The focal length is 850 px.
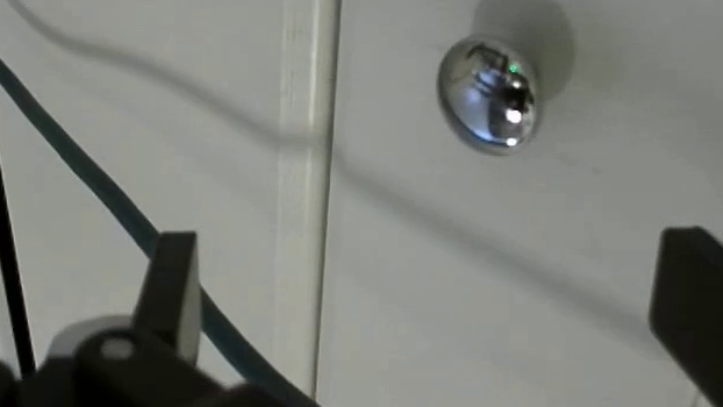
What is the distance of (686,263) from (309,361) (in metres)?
0.216

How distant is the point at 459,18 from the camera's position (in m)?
0.238

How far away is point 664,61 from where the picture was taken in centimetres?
20.5

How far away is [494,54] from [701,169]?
0.056m

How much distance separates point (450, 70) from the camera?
0.767 feet

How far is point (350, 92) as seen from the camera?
278mm

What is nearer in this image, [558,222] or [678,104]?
[678,104]

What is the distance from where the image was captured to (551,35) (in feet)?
0.726

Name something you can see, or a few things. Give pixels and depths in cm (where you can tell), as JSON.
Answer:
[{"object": "dark cable", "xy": [70, 148]}, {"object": "round knob", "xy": [488, 95], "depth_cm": 22.6}]

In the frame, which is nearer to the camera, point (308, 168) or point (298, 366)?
point (308, 168)

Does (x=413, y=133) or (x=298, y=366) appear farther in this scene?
(x=298, y=366)

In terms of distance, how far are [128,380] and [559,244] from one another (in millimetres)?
162

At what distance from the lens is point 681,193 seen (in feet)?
0.705

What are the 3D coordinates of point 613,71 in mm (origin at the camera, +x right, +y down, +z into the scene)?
(61, -32, 214)

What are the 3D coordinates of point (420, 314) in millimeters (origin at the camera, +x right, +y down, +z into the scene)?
(19, 37, 296)

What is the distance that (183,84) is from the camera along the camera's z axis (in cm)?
33.7

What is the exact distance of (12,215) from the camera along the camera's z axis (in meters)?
0.530

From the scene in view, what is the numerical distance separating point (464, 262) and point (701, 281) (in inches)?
4.85
